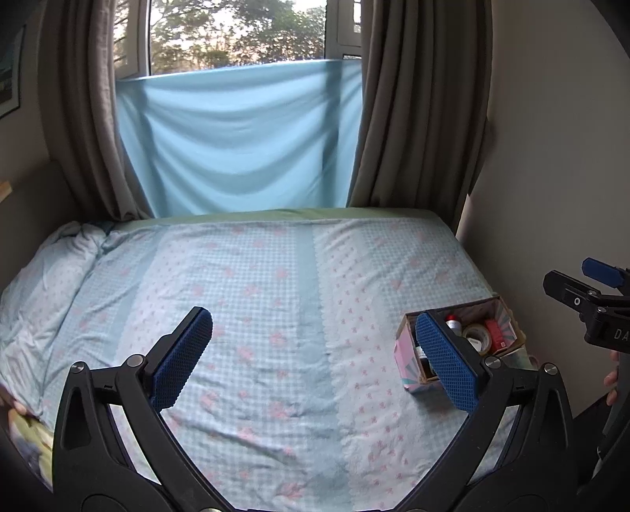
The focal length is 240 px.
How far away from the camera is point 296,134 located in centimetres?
101.9

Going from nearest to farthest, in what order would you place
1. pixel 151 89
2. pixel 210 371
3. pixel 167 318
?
1. pixel 210 371
2. pixel 167 318
3. pixel 151 89

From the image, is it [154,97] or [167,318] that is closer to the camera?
[167,318]

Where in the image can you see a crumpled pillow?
(50,267)

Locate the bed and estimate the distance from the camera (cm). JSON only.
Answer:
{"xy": [275, 275], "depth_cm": 72.4}

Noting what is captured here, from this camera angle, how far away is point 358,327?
1.951ft

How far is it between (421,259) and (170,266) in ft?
2.825

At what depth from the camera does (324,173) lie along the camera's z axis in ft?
3.782

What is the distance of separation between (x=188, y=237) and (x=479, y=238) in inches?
48.40

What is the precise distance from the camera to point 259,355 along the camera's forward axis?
525 mm

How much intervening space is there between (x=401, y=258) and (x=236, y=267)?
54.1 centimetres

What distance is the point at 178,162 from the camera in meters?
1.011

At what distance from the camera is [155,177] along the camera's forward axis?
40.62 inches

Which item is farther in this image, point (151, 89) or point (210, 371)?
point (151, 89)

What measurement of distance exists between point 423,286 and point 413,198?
20.30 inches

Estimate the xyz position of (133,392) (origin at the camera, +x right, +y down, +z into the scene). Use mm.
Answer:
(-56, 46, 48)

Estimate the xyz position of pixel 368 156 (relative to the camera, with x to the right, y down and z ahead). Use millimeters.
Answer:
(215, -342, 915)

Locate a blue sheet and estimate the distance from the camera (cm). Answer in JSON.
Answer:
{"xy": [236, 137], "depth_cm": 98.9}

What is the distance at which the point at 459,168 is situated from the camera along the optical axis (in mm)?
909

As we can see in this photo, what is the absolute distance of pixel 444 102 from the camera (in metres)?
0.777
